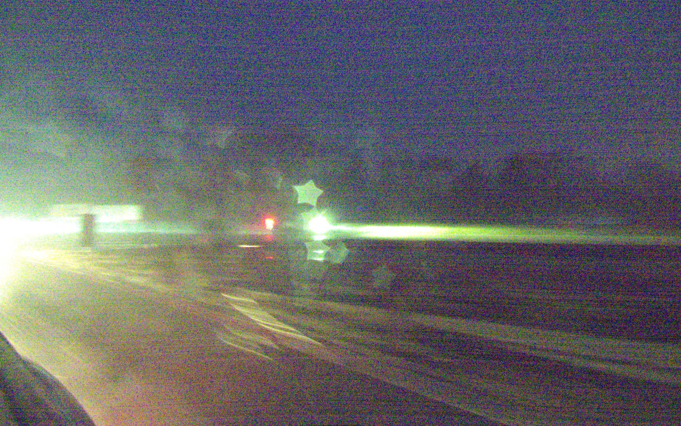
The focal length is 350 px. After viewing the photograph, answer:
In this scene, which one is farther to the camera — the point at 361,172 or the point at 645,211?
the point at 361,172

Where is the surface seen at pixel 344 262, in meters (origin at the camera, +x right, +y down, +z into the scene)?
(0.30, 1.55, 11.06)

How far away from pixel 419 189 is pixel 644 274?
229ft

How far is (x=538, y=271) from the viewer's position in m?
8.94

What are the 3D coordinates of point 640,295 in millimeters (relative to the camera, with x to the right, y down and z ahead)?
(5578, 1489, 6469)

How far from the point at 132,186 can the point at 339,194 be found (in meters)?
50.5

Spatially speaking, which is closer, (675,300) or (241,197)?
(675,300)

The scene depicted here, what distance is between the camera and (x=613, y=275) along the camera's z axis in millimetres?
8351

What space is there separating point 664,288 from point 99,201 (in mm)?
68322

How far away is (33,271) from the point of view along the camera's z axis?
9804 millimetres

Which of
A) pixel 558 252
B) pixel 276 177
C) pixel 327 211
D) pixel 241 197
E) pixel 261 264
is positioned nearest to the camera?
pixel 558 252

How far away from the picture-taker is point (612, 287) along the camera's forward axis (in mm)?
7166

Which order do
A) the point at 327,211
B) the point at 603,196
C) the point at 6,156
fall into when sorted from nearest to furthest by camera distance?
1. the point at 6,156
2. the point at 603,196
3. the point at 327,211

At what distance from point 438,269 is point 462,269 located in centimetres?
61

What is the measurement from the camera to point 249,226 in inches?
1152

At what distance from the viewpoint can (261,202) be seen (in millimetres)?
67674

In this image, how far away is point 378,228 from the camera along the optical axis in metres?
29.5

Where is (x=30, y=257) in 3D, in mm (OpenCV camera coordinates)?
(-11474, 1668, 13308)

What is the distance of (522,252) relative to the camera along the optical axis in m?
9.14

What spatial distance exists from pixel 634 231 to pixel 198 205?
74.0 metres

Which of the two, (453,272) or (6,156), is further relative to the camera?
(453,272)

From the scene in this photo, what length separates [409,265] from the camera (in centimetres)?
1031

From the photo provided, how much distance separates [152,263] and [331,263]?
556 cm
